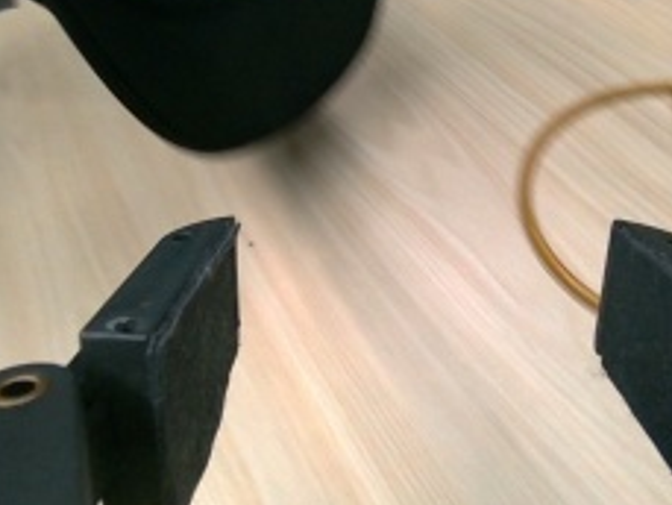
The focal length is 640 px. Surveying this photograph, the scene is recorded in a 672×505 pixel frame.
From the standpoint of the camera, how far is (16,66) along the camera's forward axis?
42.6 centimetres

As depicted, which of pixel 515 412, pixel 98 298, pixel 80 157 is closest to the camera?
pixel 515 412

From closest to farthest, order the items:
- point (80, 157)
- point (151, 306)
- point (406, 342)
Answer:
point (151, 306) < point (406, 342) < point (80, 157)

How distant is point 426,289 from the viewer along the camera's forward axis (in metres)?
0.274

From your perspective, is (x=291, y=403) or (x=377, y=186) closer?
(x=291, y=403)

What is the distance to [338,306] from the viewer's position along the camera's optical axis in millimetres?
275

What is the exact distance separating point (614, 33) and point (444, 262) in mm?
189

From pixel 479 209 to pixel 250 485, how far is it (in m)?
0.154

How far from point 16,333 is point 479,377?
203 millimetres

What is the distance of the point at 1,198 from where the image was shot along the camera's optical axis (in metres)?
0.347

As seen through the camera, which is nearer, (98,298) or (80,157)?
(98,298)

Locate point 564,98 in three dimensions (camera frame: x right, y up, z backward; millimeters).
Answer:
(122, 82, -331)

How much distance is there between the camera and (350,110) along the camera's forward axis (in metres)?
0.351

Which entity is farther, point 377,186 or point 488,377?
point 377,186

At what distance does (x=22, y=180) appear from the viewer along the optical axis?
353 millimetres

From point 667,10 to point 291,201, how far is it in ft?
0.828

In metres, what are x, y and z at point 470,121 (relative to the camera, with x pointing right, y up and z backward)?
(0.072, 0.069, -0.331)

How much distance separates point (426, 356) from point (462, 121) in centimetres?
13.9

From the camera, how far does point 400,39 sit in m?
0.383

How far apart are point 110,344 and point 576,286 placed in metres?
0.228

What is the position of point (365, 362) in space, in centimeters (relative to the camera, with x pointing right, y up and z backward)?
(1.2, -4.4, -25.7)

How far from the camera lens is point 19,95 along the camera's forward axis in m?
0.405

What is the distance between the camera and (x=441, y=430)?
0.774 feet
